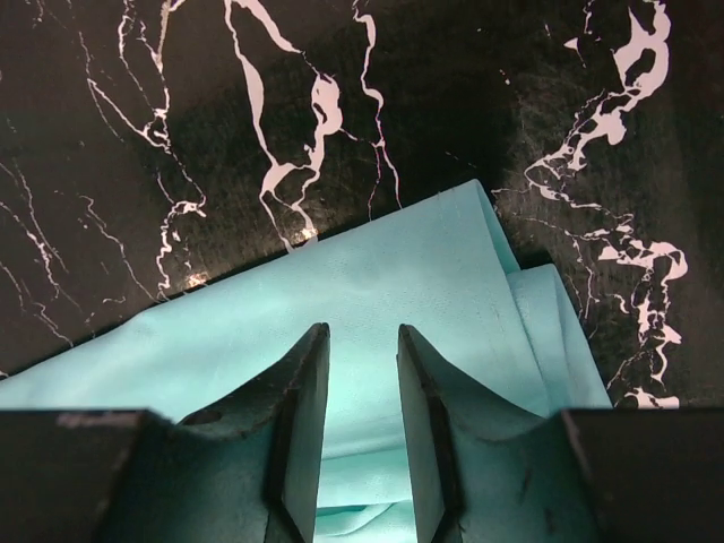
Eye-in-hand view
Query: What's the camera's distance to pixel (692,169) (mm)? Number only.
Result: 150
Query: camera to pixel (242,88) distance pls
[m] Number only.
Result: 0.166
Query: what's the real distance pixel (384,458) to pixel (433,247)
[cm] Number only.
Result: 10.1
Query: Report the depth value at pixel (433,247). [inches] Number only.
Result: 6.7
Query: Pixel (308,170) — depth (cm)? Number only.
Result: 17.3
